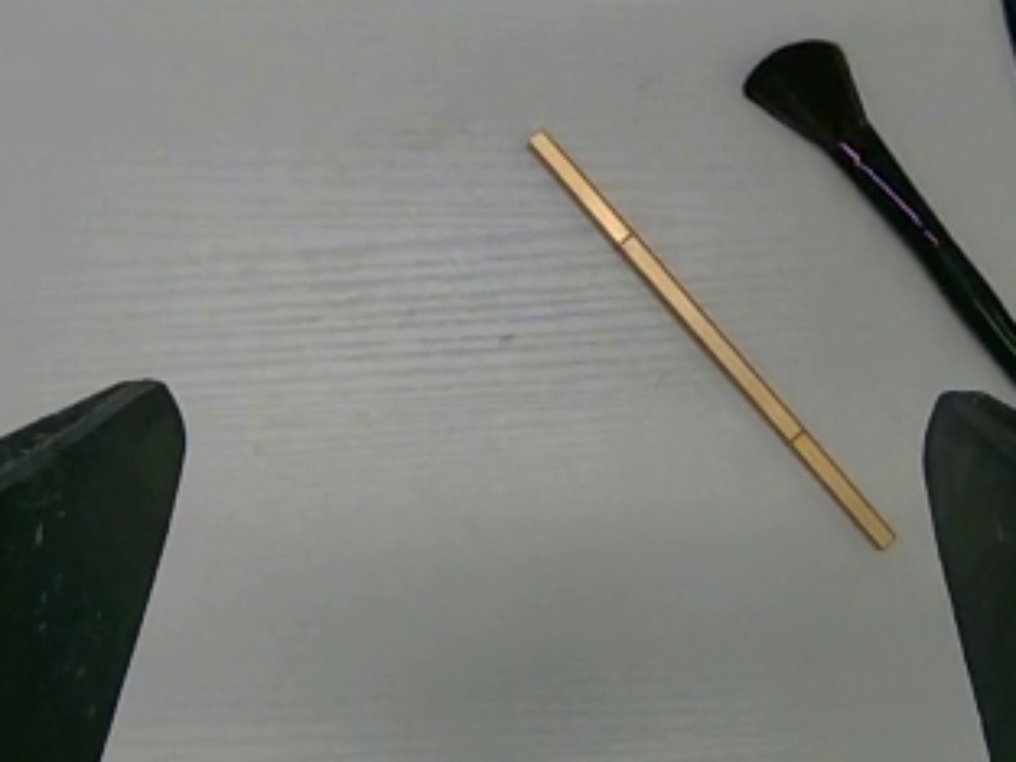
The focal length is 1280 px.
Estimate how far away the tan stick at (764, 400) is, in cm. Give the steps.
True size ≈ 15.4 cm
Opposite edges: (532, 134), (892, 546)
Size in pixels = √((892 − 532)² + (546 − 134)²) = 547 px
Distance from the camera = focal length × true size ÷ size in pixels = 1280 × 15.4 ÷ 547 = 36.0 cm
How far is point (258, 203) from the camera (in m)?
0.359
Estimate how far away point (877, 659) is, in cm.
35.1
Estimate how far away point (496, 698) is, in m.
0.343
